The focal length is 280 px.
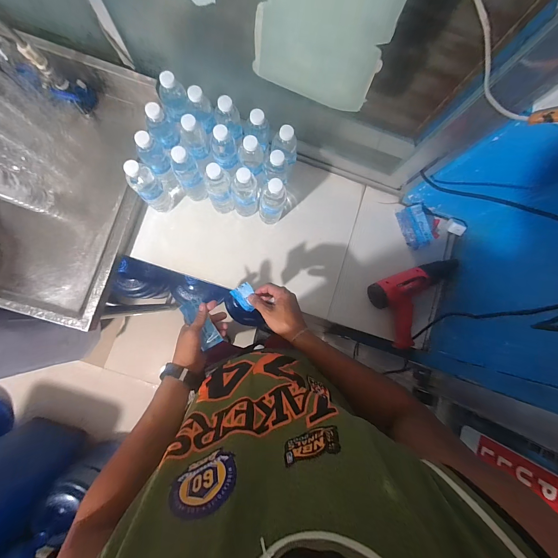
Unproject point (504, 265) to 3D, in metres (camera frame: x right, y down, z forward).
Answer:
(0.562, -0.034, 0.691)

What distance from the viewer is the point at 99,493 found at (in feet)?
1.308

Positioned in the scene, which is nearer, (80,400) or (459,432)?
(459,432)

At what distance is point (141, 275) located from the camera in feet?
4.028

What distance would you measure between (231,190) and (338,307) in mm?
434

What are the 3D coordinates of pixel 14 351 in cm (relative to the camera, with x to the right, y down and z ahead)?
(-86.0, 23.5, 89.8)

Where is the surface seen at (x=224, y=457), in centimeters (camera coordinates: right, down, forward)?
(-5.8, 18.9, 29.3)

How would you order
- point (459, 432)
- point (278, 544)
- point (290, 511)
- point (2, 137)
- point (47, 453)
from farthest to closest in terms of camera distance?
1. point (47, 453)
2. point (2, 137)
3. point (459, 432)
4. point (290, 511)
5. point (278, 544)

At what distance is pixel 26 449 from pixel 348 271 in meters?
1.831

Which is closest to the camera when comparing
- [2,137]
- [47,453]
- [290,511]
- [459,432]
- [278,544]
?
[278,544]

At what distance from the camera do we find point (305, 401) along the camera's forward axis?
14.25 inches

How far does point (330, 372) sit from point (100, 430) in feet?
5.544

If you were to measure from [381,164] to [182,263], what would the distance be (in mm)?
670

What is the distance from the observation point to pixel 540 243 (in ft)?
1.982

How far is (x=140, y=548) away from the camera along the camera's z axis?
223 millimetres

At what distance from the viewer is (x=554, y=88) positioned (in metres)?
0.425

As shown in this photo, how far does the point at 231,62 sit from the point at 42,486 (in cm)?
197.2

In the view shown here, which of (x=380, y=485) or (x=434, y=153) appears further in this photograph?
(x=434, y=153)

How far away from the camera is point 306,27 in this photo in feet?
1.489

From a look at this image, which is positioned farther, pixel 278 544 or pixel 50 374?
pixel 50 374

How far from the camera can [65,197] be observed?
0.733 m

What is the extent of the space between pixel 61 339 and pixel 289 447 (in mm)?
1152

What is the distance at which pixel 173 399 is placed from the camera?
1.668 ft
